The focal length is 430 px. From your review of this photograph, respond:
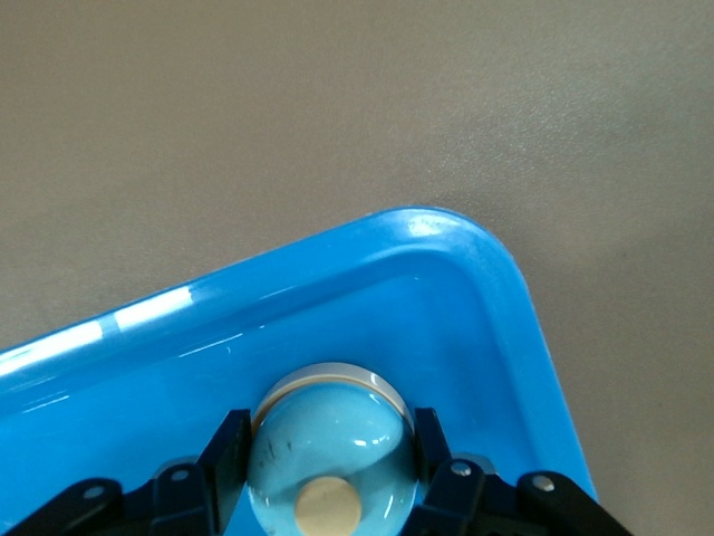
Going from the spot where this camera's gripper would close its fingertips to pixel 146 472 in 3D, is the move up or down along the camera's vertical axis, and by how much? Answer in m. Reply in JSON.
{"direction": "down", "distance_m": 0.021}

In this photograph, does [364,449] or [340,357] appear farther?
[340,357]

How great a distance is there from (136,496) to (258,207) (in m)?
0.101

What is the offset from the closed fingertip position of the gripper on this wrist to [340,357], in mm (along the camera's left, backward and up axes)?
(-4, -2, 26)

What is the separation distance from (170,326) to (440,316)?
0.310 feet

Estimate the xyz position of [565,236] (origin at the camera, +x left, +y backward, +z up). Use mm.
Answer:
(-78, -164, 13)

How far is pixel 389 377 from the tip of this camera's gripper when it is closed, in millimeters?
29

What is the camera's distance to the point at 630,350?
0.166 meters

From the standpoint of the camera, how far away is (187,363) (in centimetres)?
16.7

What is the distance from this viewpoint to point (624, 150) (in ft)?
0.530

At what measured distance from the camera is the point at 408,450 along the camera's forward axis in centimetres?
14.1

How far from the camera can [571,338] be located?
166mm

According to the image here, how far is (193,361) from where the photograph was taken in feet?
0.549

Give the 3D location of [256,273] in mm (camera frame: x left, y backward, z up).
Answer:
(32, -133, -1)

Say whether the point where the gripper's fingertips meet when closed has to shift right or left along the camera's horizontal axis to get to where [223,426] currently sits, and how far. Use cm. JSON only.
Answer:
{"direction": "left", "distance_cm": 3.4}

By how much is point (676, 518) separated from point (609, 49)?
184mm

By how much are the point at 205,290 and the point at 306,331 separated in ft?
0.150

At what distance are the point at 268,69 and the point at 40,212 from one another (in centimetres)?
10.5

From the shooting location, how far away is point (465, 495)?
0.101 meters

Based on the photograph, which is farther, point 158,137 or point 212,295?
point 158,137

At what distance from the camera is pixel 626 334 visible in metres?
0.166

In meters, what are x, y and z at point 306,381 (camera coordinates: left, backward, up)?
(0.019, -0.154, -0.040)

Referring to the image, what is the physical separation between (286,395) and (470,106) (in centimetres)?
12.5

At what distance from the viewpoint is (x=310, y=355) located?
0.546ft

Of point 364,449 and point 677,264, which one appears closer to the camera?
point 364,449
